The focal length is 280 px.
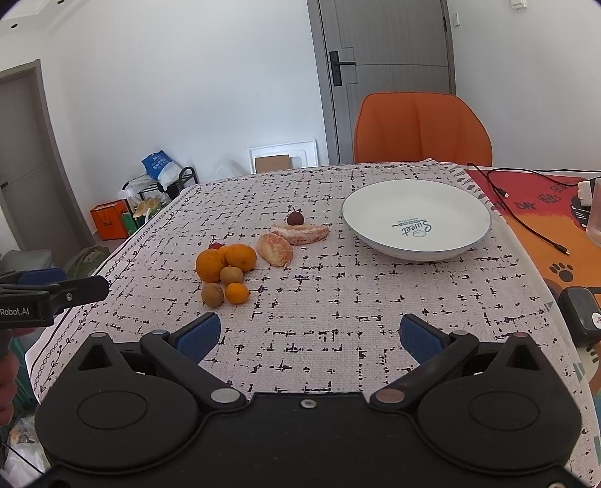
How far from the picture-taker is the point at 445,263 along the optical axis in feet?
1.025

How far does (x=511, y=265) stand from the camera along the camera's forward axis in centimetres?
28.3

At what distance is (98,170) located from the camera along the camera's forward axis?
1.996 metres

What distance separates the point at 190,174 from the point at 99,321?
73.96 inches

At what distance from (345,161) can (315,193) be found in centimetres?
141.9

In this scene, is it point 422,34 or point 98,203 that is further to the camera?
point 98,203

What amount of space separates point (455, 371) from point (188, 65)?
7.024 feet

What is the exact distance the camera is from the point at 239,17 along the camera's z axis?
4.329 ft

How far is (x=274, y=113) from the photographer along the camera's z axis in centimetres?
170.6

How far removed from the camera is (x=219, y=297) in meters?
0.301

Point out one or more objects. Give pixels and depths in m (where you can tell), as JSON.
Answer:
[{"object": "shallow bowl", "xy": [416, 222], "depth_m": 0.387}, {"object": "black cable", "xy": [560, 247]}, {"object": "stem", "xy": [294, 211], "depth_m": 0.426}, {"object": "table", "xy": [338, 307], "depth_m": 0.282}, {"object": "orange chair", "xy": [422, 129], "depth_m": 0.832}]

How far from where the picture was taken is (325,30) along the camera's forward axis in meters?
1.350

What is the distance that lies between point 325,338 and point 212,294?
13.7 centimetres

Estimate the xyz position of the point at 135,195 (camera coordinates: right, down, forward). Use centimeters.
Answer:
(-141.2, -42.3, 194.2)

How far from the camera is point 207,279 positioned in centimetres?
33.1

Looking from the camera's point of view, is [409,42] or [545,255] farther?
[409,42]

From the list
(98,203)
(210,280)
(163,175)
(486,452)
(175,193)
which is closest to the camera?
(486,452)

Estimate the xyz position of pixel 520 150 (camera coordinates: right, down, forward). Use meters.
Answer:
(0.912, -0.421, 0.902)
